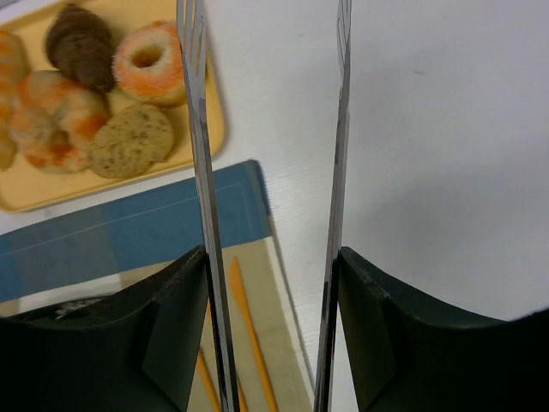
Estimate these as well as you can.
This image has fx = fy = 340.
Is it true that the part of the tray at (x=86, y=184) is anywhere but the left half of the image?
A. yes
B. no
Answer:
B
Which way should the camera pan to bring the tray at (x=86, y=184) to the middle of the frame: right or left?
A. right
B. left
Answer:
B
